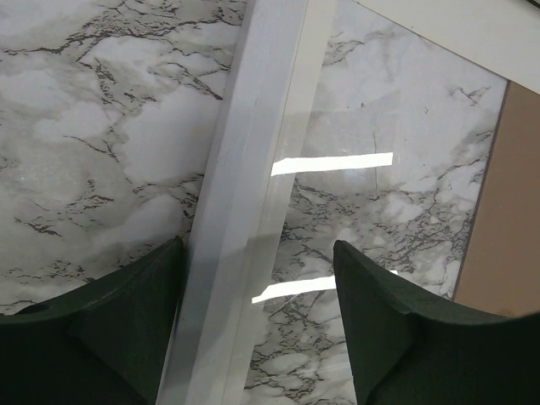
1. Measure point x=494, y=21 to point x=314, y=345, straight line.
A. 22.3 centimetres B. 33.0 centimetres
A
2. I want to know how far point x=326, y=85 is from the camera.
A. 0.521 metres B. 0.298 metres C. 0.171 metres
C
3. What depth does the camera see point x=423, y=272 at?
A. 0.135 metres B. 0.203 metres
B
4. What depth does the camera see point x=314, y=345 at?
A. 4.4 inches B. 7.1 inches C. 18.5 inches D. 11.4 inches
B
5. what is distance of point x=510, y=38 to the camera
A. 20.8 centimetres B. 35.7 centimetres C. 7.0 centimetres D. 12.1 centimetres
A
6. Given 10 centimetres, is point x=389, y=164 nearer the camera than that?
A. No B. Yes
A
